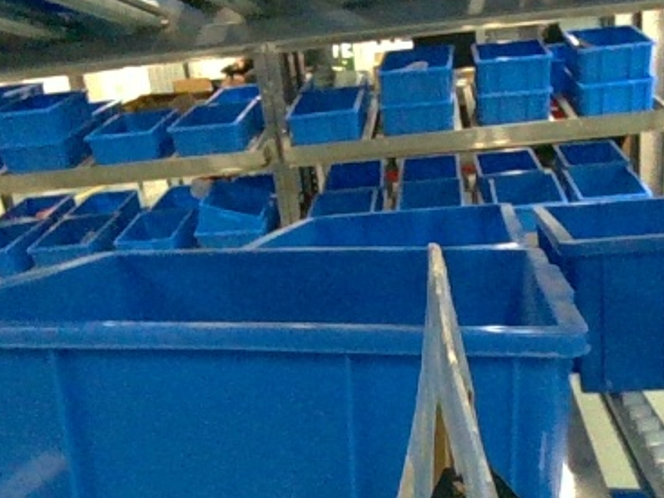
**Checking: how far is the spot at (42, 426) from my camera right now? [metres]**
0.491 m.

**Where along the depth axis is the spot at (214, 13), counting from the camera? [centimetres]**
107.5 cm.

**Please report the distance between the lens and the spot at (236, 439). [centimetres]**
45.8 cm.

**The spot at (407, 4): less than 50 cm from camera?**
No.

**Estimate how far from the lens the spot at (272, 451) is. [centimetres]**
45.2 cm.

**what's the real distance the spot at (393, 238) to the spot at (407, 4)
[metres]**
0.314 m.

